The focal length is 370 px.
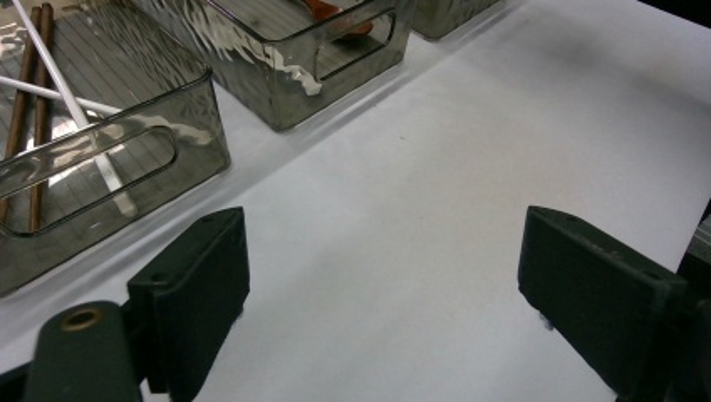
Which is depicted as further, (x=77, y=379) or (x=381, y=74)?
(x=381, y=74)

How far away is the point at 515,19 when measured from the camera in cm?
40.0

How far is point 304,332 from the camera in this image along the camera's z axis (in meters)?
0.197

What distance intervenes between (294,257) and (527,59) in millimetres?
306

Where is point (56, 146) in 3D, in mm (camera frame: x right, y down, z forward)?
(-131, -24, 158)

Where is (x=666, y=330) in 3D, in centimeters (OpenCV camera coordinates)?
(5.4, 2.2, 6.3)

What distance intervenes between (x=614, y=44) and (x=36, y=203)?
0.532 metres

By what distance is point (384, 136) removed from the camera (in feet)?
0.930

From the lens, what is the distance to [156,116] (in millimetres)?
182

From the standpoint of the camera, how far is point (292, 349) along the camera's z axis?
192 millimetres

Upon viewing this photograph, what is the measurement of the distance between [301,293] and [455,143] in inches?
6.58

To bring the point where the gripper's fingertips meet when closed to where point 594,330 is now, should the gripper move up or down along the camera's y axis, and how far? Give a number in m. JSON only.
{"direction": "down", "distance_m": 0.019}

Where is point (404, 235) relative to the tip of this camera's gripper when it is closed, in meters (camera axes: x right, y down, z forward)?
(0.023, 0.015, 0.123)

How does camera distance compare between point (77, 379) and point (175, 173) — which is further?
point (175, 173)

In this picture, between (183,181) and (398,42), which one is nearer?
(183,181)

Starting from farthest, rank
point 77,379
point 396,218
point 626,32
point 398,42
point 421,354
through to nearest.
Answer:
1. point 626,32
2. point 398,42
3. point 396,218
4. point 421,354
5. point 77,379

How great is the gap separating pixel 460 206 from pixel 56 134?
0.285m

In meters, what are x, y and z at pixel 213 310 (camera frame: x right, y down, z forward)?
(-0.030, 0.023, 0.077)

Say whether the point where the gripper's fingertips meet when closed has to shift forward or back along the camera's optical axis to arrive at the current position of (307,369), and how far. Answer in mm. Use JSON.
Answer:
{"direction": "forward", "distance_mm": 74}

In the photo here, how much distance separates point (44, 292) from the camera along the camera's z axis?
196 mm

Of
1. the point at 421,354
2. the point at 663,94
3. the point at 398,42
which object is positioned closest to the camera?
the point at 421,354

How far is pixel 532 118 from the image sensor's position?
0.312 m

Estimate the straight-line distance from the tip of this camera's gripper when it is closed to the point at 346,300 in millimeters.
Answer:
109

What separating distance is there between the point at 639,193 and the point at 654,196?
0.037 ft

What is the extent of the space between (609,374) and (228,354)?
17.0 cm

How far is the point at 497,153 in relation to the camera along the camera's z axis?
0.285m

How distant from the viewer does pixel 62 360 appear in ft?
0.169
